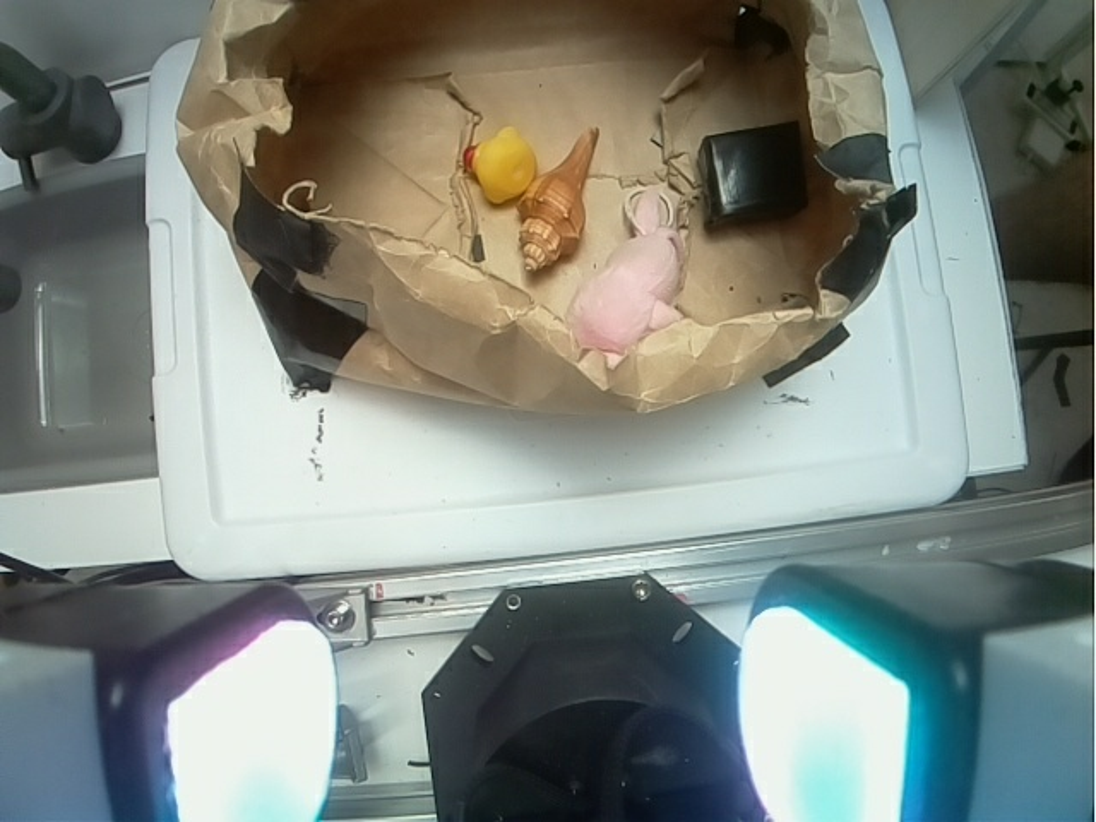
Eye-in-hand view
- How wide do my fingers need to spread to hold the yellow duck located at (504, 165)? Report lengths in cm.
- About 3.3 centimetres, judging by the image.
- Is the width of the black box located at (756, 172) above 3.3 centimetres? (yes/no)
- yes
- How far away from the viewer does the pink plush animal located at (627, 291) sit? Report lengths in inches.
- Roughly 10.1 inches from the viewpoint.
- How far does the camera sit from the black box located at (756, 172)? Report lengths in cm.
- 26.5 centimetres from the camera.
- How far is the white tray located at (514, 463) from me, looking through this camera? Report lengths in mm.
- It's 295 millimetres away.
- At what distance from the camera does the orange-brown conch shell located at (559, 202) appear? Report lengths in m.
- About 0.275 metres.
